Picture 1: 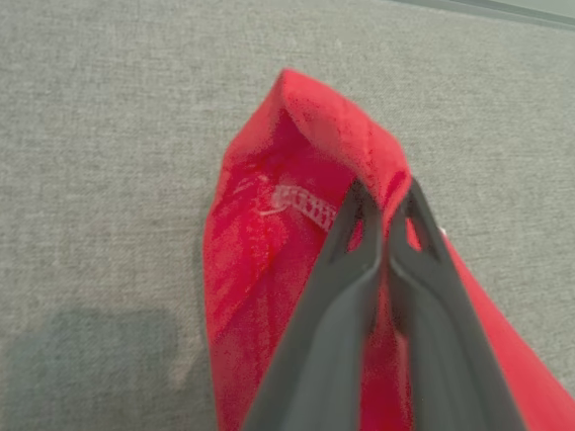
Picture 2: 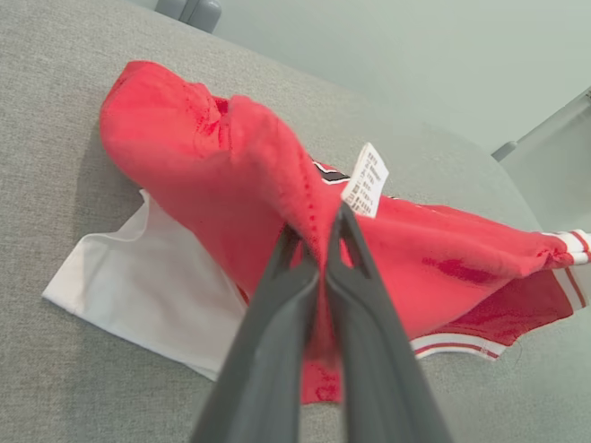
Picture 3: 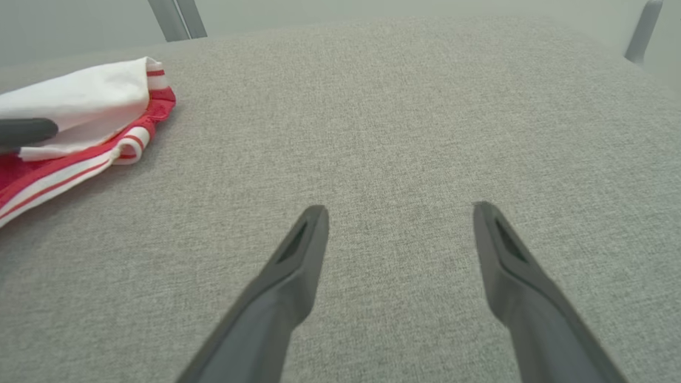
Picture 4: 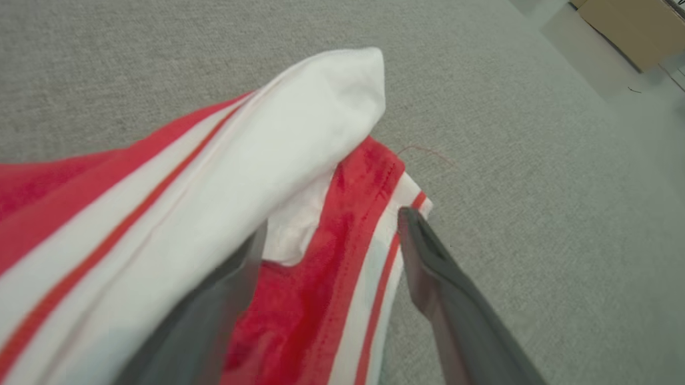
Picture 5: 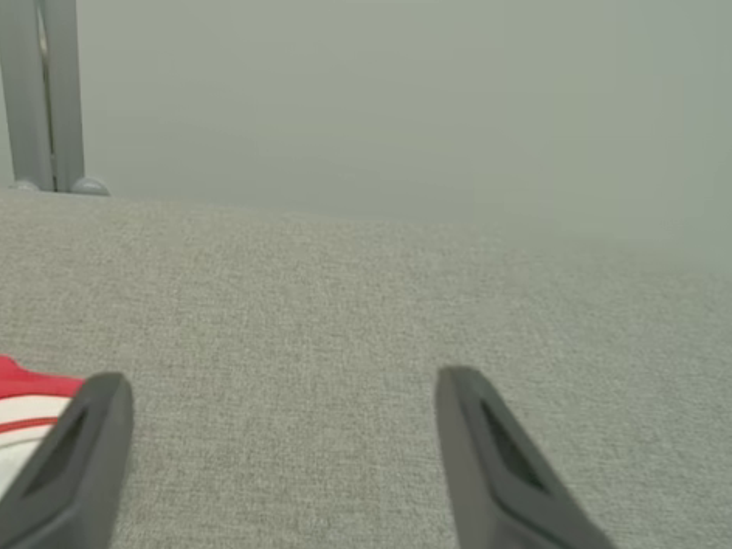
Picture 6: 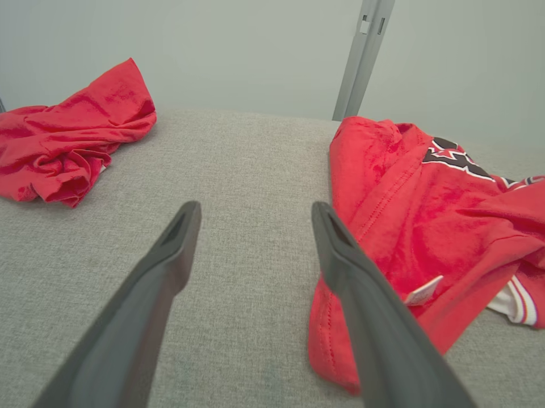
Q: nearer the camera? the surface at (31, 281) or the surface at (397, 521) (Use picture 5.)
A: surface at (397, 521)
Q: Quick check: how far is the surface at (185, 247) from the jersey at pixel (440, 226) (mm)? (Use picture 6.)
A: 213
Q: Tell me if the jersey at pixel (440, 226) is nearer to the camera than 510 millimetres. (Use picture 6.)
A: Yes.
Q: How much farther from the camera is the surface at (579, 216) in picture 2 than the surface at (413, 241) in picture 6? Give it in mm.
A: 1980
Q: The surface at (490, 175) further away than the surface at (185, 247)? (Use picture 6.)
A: Yes.
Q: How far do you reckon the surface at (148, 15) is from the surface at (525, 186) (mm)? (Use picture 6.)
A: 749
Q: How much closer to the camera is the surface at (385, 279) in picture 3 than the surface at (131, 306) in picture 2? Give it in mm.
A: 87
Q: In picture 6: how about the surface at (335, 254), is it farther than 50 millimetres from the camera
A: Yes.
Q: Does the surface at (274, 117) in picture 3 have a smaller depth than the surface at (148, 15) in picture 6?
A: Yes.
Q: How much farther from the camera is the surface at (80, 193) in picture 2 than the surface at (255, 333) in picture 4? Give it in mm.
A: 164
